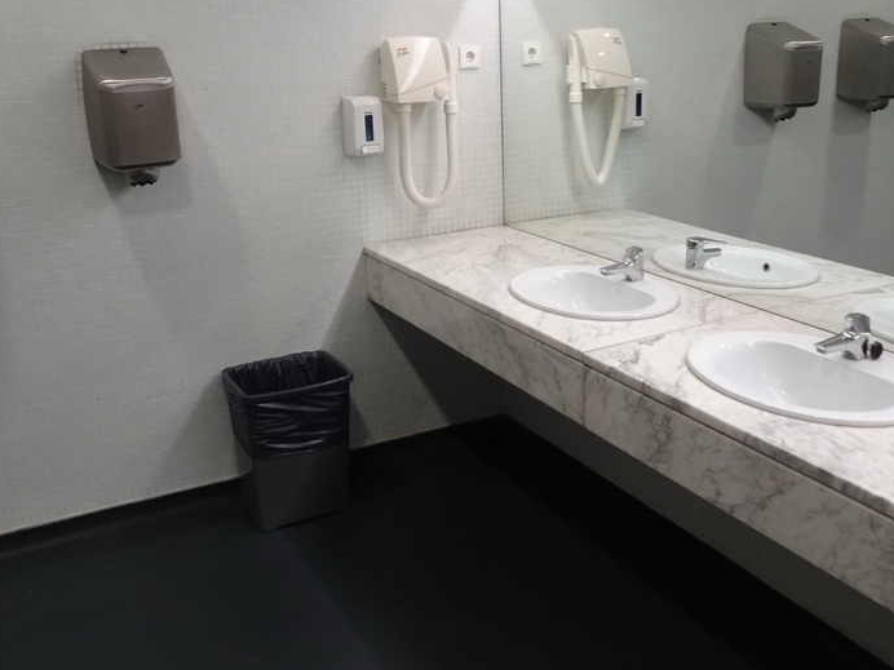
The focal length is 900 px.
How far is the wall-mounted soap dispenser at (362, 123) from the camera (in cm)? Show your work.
Opposite edges: (362, 95), (362, 156)
Actual size ≈ 20.2 cm
Size in pixels = 156 − 95 = 61 px
Depth = focal length × actual size / size in pixels = 900 × 20.2 / 61 = 298.0 cm
